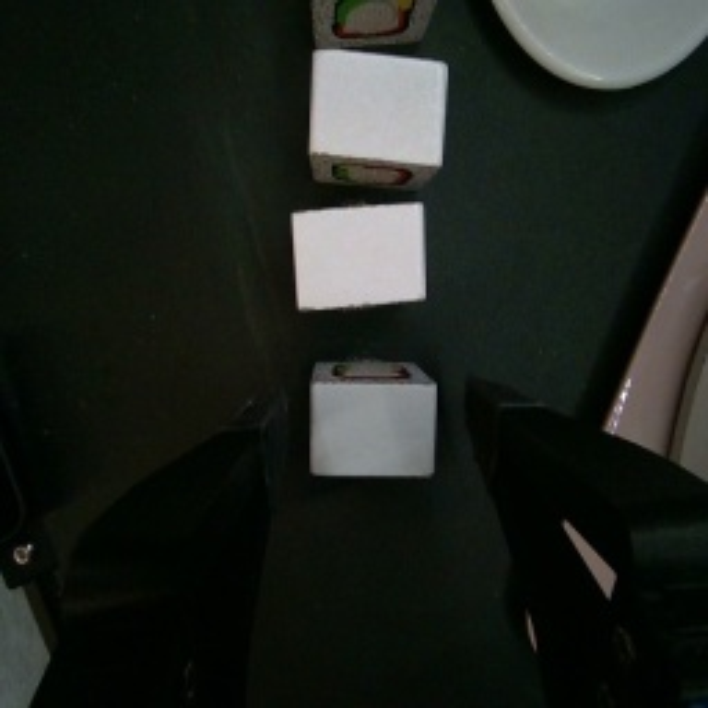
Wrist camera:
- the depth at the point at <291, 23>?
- approximately 15 cm
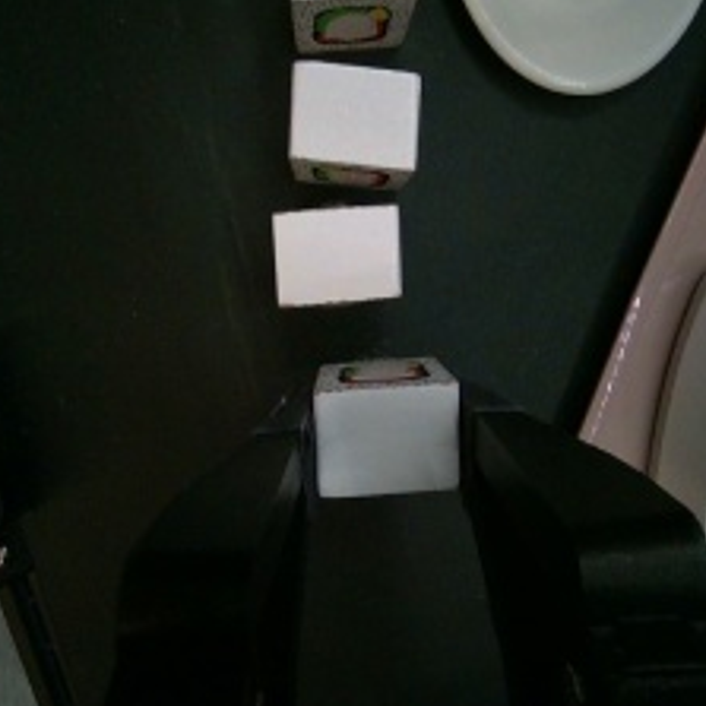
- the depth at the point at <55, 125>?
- approximately 18 cm
